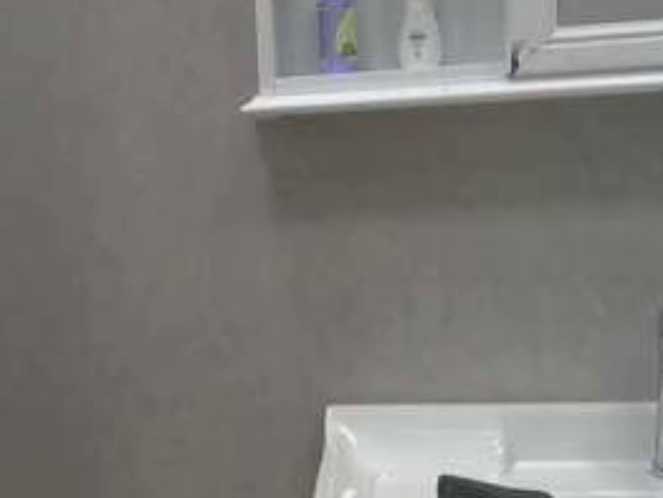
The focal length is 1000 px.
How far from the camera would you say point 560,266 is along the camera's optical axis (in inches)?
21.06

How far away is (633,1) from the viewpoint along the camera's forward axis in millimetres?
467

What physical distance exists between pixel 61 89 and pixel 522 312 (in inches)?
10.89

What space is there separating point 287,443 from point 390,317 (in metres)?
0.09

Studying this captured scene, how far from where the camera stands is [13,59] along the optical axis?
1.747ft

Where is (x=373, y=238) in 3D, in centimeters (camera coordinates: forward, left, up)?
(53.7, -2.1, 0.5)

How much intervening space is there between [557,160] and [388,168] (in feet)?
0.28

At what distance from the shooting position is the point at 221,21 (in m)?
0.53

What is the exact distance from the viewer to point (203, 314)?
54.1 centimetres

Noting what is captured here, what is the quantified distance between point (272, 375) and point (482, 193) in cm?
14.8

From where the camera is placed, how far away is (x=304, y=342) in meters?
0.54

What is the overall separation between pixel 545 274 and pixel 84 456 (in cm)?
27.1

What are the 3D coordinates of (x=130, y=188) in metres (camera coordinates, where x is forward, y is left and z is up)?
(0.536, 0.111, 0.034)

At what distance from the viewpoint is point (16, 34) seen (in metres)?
0.53

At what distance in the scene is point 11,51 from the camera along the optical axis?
53.2 cm

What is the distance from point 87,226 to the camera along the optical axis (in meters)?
0.54

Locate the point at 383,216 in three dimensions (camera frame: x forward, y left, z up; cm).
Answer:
(53.6, -2.7, 1.8)

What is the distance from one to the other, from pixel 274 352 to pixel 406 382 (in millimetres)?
72
